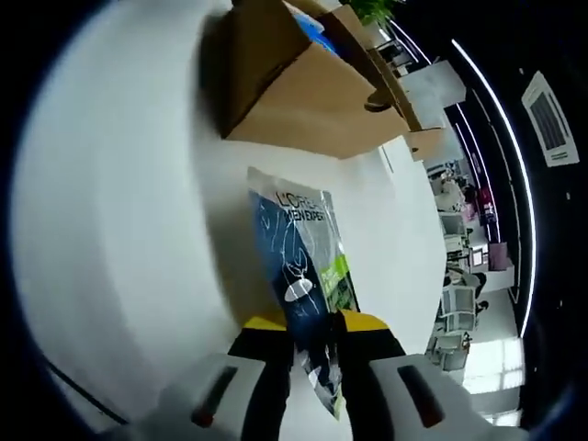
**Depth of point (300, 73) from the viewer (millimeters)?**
roughly 78 millimeters

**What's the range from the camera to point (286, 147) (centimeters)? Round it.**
roughly 17 centimeters

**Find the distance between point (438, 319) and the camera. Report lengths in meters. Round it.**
roughly 2.19 meters

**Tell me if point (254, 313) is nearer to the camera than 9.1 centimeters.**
no

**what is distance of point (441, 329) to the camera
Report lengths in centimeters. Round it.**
roughly 222 centimeters

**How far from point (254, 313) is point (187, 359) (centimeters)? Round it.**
roughly 6 centimeters

